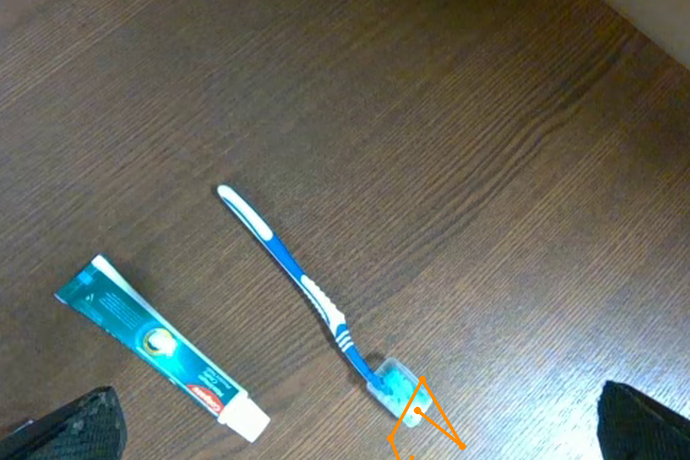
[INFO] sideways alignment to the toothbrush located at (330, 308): left by 11 mm
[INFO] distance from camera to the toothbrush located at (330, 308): 284 mm
